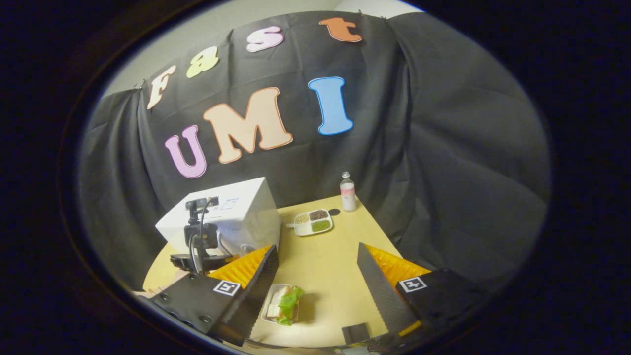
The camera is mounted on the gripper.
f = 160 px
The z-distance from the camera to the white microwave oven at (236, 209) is 39 cm.
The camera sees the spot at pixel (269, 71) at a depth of 50 cm.
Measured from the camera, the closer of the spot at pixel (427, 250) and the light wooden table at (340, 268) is the light wooden table at (340, 268).
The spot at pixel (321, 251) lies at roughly 50 cm from the camera.
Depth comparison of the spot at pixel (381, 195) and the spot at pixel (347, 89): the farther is the spot at pixel (381, 195).
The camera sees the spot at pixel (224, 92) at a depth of 51 cm.
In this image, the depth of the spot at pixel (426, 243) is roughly 78 cm.
